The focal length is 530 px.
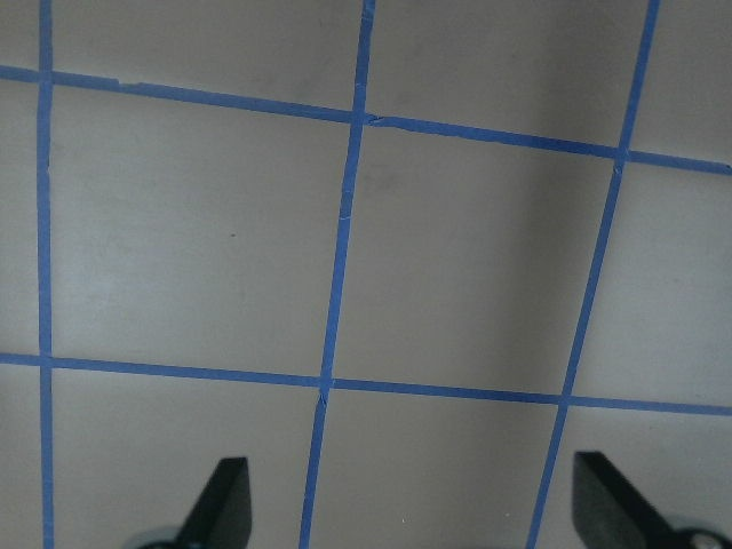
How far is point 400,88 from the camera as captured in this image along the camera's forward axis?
1.443 ft

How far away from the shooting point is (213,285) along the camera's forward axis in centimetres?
46.3

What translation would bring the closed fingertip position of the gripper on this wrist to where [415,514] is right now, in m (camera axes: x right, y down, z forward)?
(0.036, 0.185, 0.378)

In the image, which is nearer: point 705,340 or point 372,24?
point 372,24

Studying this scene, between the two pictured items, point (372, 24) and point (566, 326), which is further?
point (566, 326)

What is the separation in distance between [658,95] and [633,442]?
1.110 ft

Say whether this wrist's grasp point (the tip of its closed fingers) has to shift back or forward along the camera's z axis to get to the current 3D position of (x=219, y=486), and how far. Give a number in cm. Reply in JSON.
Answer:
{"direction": "back", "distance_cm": 3.3}

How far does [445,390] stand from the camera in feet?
1.669

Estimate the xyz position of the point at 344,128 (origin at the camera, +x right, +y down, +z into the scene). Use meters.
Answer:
(-0.020, -0.121, 0.443)

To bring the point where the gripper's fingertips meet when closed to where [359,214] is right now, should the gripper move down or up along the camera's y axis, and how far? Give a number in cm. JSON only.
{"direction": "up", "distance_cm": 11.0}

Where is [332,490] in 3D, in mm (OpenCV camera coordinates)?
(-35, 212, 522)

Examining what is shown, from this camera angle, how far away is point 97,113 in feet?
1.382

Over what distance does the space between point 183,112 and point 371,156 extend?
0.155 meters

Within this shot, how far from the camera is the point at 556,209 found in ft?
1.567

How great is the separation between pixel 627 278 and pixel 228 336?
1.224ft

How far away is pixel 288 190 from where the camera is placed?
450 millimetres

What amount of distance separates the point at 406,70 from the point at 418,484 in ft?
1.275

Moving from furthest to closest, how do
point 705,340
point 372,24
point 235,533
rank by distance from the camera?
point 705,340 → point 372,24 → point 235,533

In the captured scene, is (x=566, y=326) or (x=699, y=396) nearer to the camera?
(x=566, y=326)

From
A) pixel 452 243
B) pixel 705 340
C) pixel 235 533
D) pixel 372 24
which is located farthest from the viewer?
pixel 705 340

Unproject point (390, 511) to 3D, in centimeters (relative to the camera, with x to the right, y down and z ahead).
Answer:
(2.2, 23.8, 53.4)

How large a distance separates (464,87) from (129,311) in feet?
1.129

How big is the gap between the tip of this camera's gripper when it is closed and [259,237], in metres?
0.328

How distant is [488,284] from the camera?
0.488 metres

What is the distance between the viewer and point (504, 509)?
548mm

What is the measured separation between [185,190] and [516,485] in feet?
1.402

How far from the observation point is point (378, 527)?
0.538 metres
